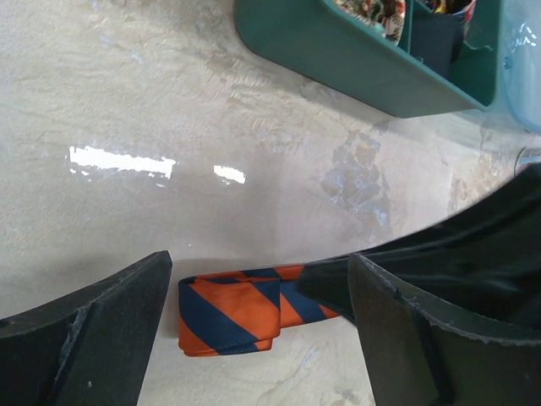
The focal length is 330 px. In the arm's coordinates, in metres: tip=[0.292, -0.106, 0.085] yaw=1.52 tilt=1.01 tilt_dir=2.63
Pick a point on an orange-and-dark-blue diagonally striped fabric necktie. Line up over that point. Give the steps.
Orange-and-dark-blue diagonally striped fabric necktie: pixel (233, 312)
Going straight down, the gripper lands at: (191, 245)
Gap right in the image: about 0.013 m
Gap up in the image: about -0.036 m
Image right, in the arm's axes = (cos(yaw), sin(yaw)) = (cos(1.52), sin(1.52)) = (0.051, 0.999)
Image up, in the arm's axes = (-sin(yaw), cos(yaw)) = (-0.999, 0.051)
Move = gap right * image right + gap up * image up = 0.013 * (0.051, 0.999) + (-0.036) * (-0.999, 0.051) = (0.037, 0.011) m
Goal = tip + move = (0.292, -0.106) + (0.037, 0.011) = (0.329, -0.095) m
Distance to move = sqrt(0.037^2 + 0.011^2) = 0.039 m
Lined up before moving (within 0.02 m)? 0.039 >= 0.02, so no
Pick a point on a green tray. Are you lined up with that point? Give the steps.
Green tray: pixel (310, 37)
Going straight down, the gripper lands at: (191, 245)
Gap right in the image: about 0.051 m
Gap up in the image: about 0.127 m
Image right, in the arm's axes = (cos(yaw), sin(yaw)) = (cos(1.52), sin(1.52)) = (0.051, 0.999)
Image up, in the arm's axes = (-sin(yaw), cos(yaw)) = (-0.999, 0.051)
Move = gap right * image right + gap up * image up = 0.051 * (0.051, 0.999) + 0.127 * (-0.999, 0.051) = (-0.124, 0.057) m
Goal = tip + move = (0.292, -0.106) + (-0.124, 0.057) = (0.168, -0.049) m
Distance to move = sqrt((-0.124)^2 + 0.057^2) = 0.136 m
Lined up (within 0.02 m)? 0.136 >= 0.02, so no
